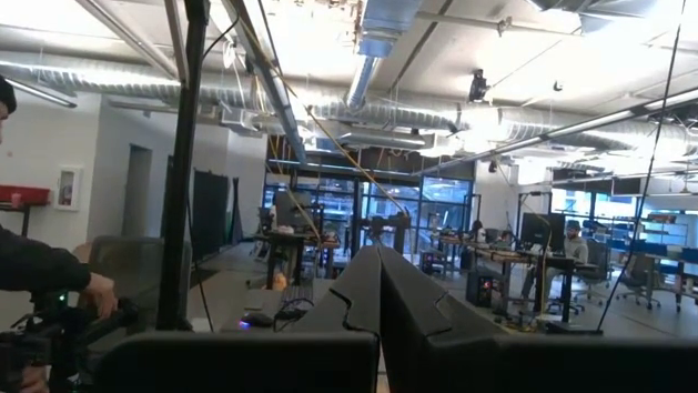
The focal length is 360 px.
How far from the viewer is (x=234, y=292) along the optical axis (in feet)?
15.556

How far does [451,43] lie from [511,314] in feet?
11.597

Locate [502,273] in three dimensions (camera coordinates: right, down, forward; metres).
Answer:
(2.251, 1.136, 5.275)

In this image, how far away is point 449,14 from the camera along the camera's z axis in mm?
3243

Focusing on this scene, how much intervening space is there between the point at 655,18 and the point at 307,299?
262.2 cm

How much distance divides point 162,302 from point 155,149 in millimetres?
6376

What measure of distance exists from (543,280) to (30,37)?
7.088m

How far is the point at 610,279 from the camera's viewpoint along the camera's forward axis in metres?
5.449

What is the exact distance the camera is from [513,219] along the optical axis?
5.879 m

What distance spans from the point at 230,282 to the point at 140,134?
311.2 cm

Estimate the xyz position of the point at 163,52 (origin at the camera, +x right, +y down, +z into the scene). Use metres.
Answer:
(-2.117, -1.640, 4.082)

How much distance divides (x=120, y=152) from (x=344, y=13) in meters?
4.597

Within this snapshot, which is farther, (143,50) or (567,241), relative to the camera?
(567,241)

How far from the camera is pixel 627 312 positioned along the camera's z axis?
5.139 m

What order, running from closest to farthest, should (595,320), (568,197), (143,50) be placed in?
1. (143,50)
2. (595,320)
3. (568,197)

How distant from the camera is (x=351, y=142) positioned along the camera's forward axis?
20.050 ft

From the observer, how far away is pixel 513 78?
4.354 metres

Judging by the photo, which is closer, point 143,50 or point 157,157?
point 143,50

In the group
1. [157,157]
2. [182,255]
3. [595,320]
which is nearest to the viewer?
[182,255]

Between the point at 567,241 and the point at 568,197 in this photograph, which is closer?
the point at 567,241

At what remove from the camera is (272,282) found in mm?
4517

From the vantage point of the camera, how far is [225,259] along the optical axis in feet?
21.162

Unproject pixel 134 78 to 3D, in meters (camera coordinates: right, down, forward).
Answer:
(-2.818, -1.554, 4.696)
